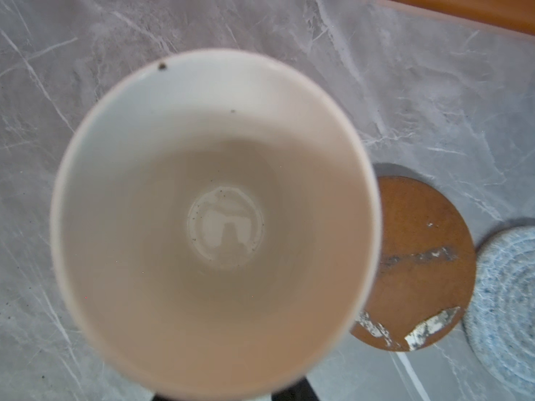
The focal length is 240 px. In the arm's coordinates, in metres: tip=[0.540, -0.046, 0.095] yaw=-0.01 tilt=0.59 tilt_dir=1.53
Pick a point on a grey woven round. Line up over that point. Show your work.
Grey woven round: pixel (522, 358)
Going straight down, the gripper lands at: (232, 353)
Offset right in the picture ≈ 0.198 m
Offset up in the picture ≈ -0.033 m
Picture right, in the arm's axes = (cos(yaw), sin(yaw)) = (cos(-0.01), sin(-0.01)) = (1.000, -0.010)
Picture up, in the arm's axes = (-sin(yaw), cos(yaw)) = (0.010, 1.000)
Move = offset right × picture right + offset up × picture up = 0.198 × (1.000, -0.010) + (-0.033) × (0.010, 1.000) = (0.198, -0.035) m
Target = tip + move = (0.540, -0.046) + (0.198, -0.035) = (0.738, -0.081) m
Distance to move = √(0.198² + (-0.035)²) = 0.201 m
Lined up already (within 0.02 m)? 0.201 ≥ 0.02, so no
